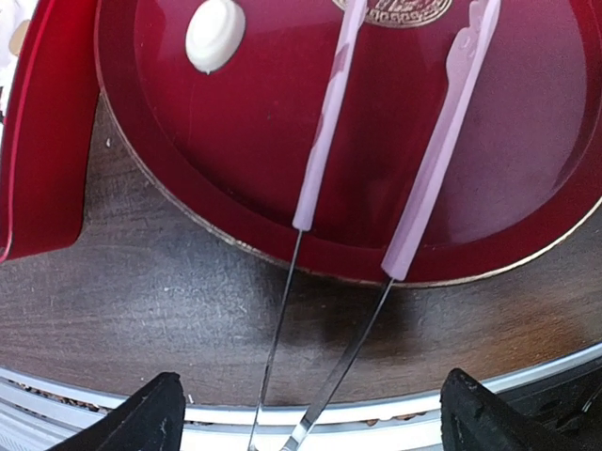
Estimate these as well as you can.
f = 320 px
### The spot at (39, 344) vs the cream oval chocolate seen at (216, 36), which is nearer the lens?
The cream oval chocolate seen at (216, 36).

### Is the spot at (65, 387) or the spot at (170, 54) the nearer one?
The spot at (170, 54).

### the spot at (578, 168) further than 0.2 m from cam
No.

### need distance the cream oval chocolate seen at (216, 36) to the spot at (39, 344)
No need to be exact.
Approx. 0.24 m.

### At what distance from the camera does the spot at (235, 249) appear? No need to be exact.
Approx. 0.15 m.

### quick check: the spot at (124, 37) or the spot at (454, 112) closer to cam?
The spot at (454, 112).

